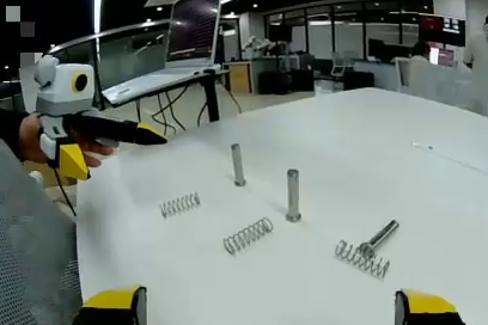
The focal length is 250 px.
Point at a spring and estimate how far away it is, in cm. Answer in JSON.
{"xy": [260, 228], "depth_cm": 27.0}
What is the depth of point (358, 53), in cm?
505.5
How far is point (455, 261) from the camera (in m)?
0.193
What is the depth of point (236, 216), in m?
0.293
